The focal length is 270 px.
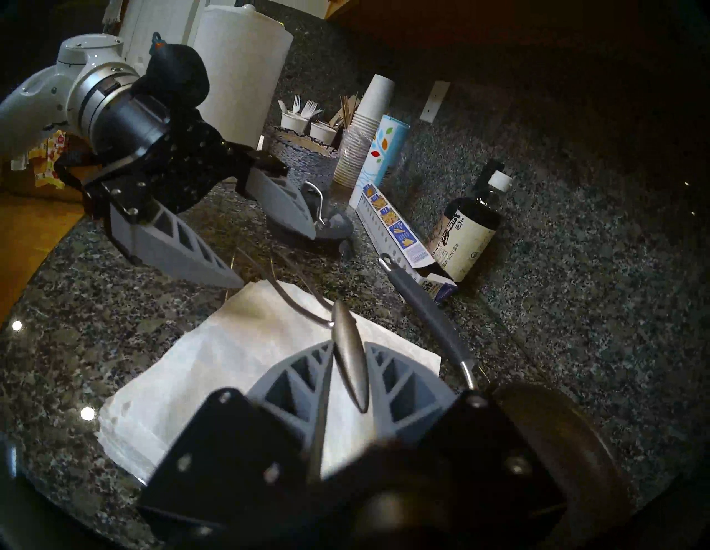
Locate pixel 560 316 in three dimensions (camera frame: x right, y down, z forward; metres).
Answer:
(0.299, 0.063, 0.350)

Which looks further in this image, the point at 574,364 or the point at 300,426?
the point at 574,364

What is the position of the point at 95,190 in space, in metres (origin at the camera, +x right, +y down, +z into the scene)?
(-0.143, -0.046, 0.126)

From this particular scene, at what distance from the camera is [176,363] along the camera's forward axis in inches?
5.87

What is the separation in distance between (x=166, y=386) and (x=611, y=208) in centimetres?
49.8

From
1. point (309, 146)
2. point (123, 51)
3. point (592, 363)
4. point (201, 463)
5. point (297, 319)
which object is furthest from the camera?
point (123, 51)

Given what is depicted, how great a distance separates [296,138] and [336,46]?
1.797 ft

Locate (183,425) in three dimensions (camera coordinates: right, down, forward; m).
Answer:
(-0.086, 0.079, 0.125)

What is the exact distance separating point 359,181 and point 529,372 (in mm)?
497

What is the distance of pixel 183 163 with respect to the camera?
176 millimetres

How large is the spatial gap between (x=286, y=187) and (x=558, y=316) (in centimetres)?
39.8

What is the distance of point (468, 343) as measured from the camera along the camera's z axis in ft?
1.187

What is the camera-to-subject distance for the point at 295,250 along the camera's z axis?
0.391 metres

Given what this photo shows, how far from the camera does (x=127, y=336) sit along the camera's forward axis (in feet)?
0.631

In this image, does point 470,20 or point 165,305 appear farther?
point 470,20

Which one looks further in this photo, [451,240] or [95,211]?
[451,240]

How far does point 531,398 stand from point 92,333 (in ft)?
1.359

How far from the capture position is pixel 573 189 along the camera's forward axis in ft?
1.139

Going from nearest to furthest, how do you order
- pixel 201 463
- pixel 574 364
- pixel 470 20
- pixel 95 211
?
pixel 201 463 < pixel 95 211 < pixel 574 364 < pixel 470 20

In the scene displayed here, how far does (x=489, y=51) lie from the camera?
1.642ft

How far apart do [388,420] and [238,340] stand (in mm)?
139

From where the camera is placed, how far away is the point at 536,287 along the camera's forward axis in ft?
1.274

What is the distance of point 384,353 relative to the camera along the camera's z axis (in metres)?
0.105
